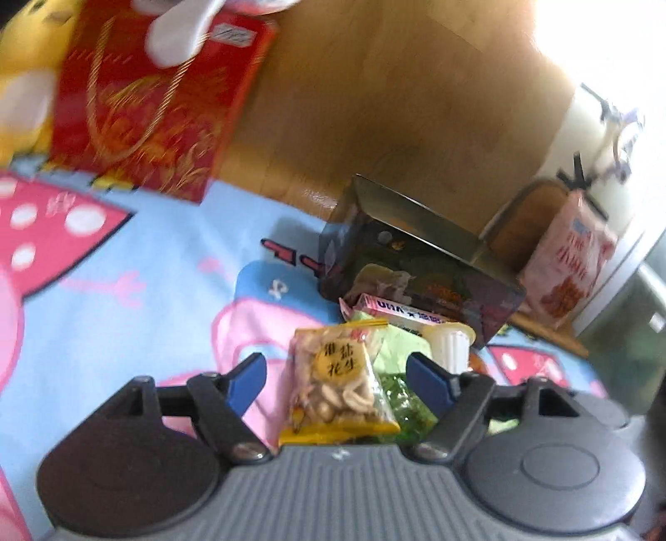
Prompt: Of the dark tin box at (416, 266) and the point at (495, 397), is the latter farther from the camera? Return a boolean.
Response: False

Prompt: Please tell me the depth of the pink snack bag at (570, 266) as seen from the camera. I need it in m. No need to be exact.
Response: 0.42 m.

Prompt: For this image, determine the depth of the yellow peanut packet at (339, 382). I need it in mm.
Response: 149 mm.

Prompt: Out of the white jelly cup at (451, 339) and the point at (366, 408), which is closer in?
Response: The point at (366, 408).

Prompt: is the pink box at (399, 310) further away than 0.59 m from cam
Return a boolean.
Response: False

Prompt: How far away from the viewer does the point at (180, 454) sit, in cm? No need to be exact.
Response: 5 cm.

